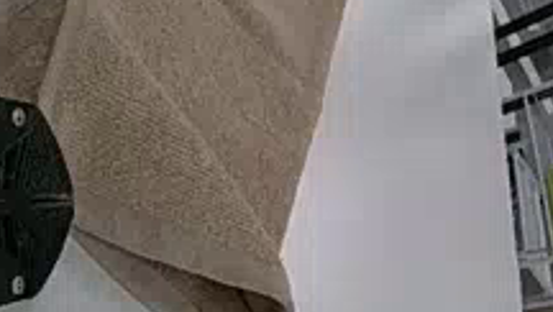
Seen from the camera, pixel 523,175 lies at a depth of 225 cm.
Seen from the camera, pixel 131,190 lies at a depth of 23 cm.
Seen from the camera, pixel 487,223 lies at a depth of 62 cm.
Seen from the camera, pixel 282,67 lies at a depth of 35 cm.
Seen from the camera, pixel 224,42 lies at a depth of 32 cm.
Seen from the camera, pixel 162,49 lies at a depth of 28 cm.
